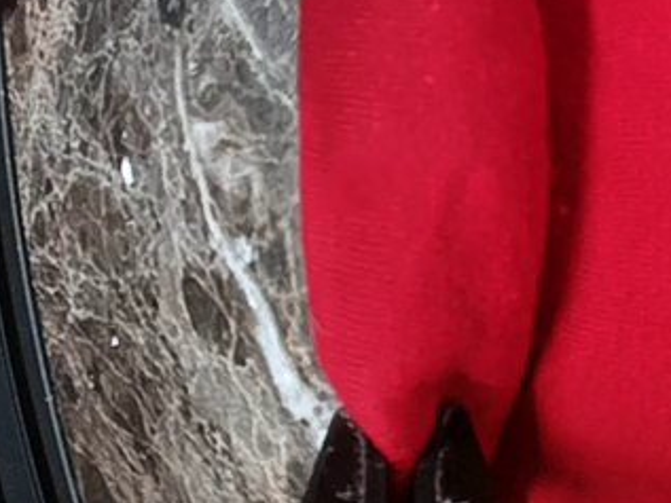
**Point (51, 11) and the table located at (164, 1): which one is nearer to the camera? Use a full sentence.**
Of point (51, 11) and the table located at (164, 1), the lower depth value goes to the table located at (164, 1).

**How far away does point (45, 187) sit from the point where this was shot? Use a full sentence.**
From where the picture was taken, point (45, 187) is about 15.2 cm away.

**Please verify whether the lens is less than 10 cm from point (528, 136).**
yep

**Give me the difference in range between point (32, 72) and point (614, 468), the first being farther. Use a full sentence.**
Compared with point (614, 468), point (32, 72) is farther from the lens by 7.4 cm.

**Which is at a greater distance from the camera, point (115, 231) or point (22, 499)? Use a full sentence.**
As for point (115, 231) and point (22, 499), the farther away is point (22, 499).

